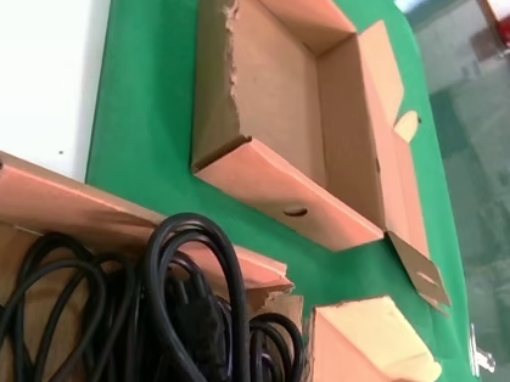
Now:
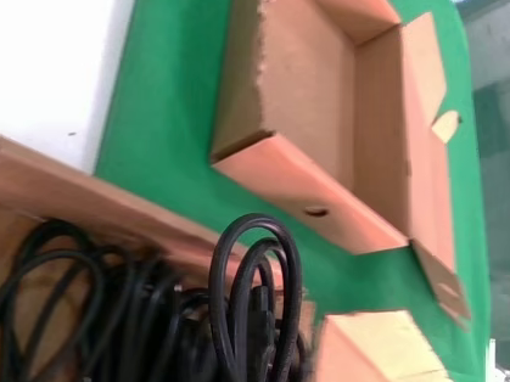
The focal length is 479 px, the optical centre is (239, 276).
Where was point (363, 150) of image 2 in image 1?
[333, 152]
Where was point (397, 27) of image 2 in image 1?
[353, 36]
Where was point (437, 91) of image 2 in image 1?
[396, 94]
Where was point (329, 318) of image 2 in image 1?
[317, 310]
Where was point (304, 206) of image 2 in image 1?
[284, 207]
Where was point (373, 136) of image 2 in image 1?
[341, 139]
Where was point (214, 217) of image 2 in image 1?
hidden
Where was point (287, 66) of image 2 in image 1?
[255, 78]
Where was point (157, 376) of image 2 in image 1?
[164, 373]
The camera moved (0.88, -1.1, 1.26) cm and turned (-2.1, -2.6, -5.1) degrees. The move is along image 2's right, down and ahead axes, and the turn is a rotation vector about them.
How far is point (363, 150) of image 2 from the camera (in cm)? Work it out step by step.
In image 1: (333, 152)
Lens distortion: small
Corrected for the turn = (333, 152) rotated by (2.1, 2.6, 5.1) degrees = (369, 142)
Parallax in y = 142 − 150 = -8 px, too small to triangulate
Estimated depth ≈ 45.0 cm
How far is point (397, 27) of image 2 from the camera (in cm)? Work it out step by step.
In image 1: (353, 36)
Lens distortion: small
Corrected for the turn = (353, 36) rotated by (2.1, 2.6, 5.1) degrees = (401, 23)
Parallax in x = 401 − 397 = 4 px, too small to triangulate
Estimated depth ≈ 47.4 cm
